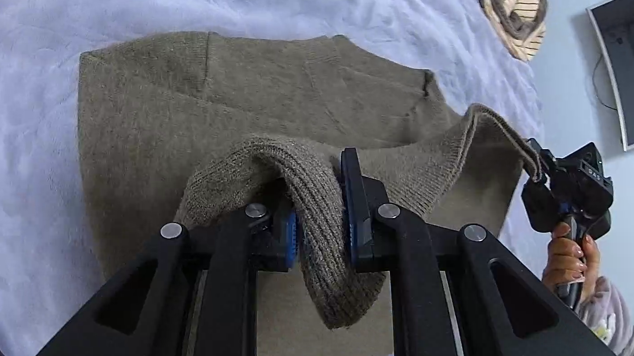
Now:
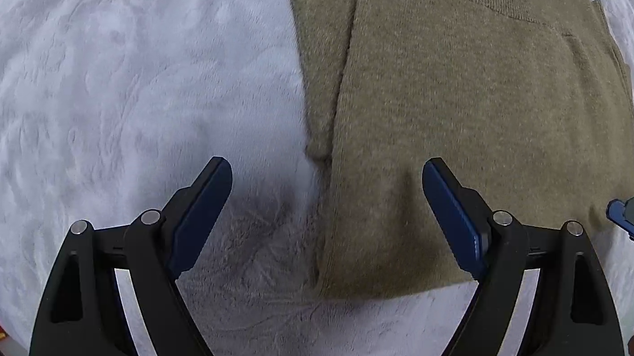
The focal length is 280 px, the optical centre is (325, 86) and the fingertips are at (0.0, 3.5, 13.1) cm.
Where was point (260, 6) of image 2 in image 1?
[51, 163]
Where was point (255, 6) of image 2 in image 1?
[47, 161]
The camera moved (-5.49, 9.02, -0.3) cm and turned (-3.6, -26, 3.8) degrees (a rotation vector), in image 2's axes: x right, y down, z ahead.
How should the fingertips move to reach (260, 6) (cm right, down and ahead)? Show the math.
Match in image 1: (51, 163)
Lens distortion: too large to triangulate
Estimated depth ≈ 15.7 cm
Right of the camera ≈ -3.8 cm
Down from the camera ≈ -4.7 cm
Offset = (right, down, depth) - fingertips = (-3.8, -4.7, 15.7) - (0.0, 3.5, 13.1) = (-3.8, -8.2, 2.6) cm
Between the fingers? no
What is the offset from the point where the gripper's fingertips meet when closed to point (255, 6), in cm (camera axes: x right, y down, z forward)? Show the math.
Match in image 1: (47, 161)
Lens distortion: too large to triangulate
Estimated depth ≈ 15.6 cm
Right of the camera ≈ -4.1 cm
Down from the camera ≈ -4.7 cm
Offset = (right, down, depth) - fingertips = (-4.1, -4.7, 15.6) - (0.0, 3.5, 13.1) = (-4.1, -8.2, 2.5) cm
Between the fingers? no
